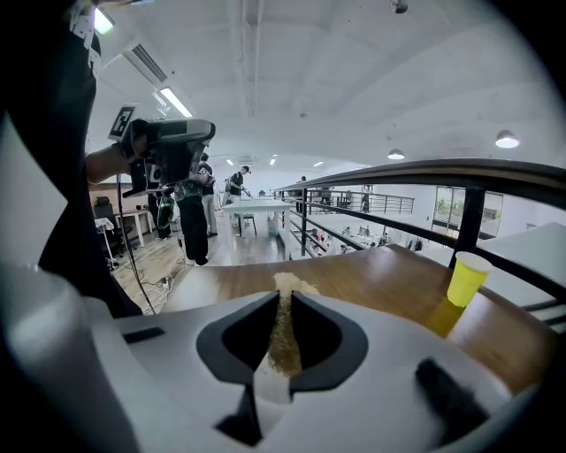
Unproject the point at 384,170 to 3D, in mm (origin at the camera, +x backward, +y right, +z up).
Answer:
(-455, 409, 233)

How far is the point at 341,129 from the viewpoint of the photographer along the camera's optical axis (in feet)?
12.43

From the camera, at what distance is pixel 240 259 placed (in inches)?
77.52

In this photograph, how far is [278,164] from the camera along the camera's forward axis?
20.812 ft

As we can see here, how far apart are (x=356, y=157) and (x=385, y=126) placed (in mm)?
1628

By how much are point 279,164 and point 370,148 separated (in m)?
4.21

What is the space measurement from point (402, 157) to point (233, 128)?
17.428ft

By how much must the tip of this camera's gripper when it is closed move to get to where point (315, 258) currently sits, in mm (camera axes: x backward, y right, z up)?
(-216, 81, -29)

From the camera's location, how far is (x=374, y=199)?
5.46 metres

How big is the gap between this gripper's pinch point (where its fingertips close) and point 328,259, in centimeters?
24.2

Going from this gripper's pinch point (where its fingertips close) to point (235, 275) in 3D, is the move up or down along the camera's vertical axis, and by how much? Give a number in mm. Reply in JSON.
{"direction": "down", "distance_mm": 48}

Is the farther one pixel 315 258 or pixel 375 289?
pixel 315 258

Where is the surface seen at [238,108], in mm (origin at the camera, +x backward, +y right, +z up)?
(-2995, -1379, 3428)

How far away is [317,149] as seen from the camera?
4112mm

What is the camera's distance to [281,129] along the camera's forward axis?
3.68 m

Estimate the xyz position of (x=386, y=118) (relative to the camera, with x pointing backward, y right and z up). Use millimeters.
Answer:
(-3088, 3381, 3650)

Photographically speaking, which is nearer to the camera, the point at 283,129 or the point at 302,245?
the point at 302,245

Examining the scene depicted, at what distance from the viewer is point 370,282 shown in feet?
0.72

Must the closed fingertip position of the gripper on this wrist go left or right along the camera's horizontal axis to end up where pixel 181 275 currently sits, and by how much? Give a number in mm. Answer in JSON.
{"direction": "left", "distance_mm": 1382}

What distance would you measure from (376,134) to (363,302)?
611.0 cm

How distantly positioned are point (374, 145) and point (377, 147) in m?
0.15

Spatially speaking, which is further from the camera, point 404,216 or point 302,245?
point 404,216

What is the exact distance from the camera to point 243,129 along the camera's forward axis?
354.1 centimetres

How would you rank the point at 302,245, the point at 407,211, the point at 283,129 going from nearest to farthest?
the point at 302,245, the point at 283,129, the point at 407,211

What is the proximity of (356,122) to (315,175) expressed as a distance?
10.742 feet

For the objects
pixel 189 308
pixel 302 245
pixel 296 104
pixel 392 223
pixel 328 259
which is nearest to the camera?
pixel 189 308

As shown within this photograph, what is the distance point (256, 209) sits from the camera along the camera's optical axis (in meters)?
1.55
